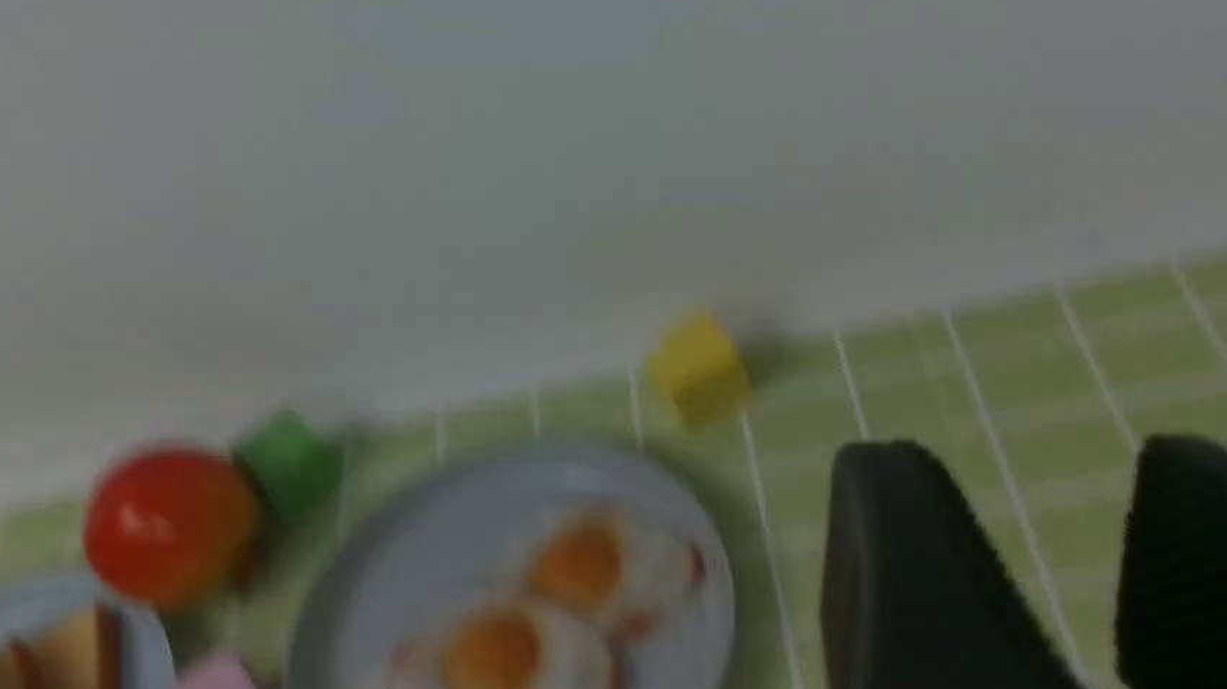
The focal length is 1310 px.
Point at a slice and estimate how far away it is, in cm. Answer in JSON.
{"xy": [77, 650], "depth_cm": 60.0}
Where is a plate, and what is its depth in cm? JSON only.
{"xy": [425, 559], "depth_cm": 60.2}
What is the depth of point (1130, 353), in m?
0.566
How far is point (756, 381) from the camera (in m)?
0.624
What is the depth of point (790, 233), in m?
0.599
